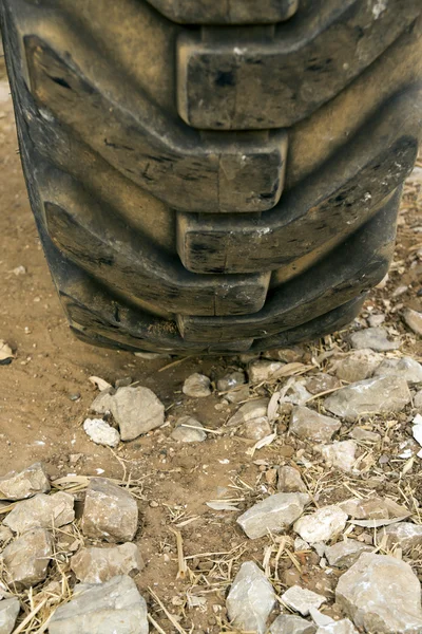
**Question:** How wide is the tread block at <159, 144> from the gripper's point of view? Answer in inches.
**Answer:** ~2.7 in.

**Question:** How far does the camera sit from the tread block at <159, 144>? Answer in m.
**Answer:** ~1.151 m.

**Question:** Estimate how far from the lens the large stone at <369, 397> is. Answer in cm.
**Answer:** ~152.5 cm.

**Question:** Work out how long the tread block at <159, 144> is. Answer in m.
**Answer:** ~0.273 m.

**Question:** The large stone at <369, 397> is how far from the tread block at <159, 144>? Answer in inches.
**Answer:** ~21.0 in.

